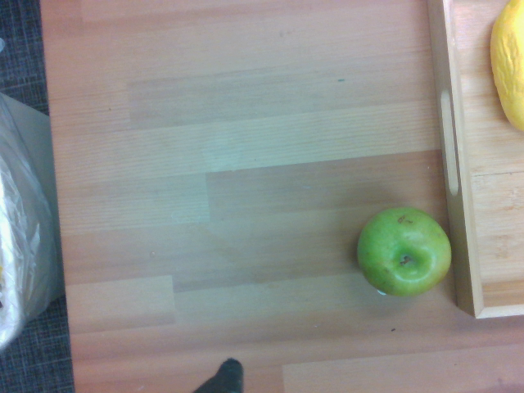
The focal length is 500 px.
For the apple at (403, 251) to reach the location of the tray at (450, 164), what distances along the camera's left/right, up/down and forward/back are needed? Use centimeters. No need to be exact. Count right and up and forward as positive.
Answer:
(+5, +7, +5)
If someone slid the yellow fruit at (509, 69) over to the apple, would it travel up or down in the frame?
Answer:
down
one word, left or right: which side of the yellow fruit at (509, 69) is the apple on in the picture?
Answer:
left
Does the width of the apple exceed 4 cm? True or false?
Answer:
true
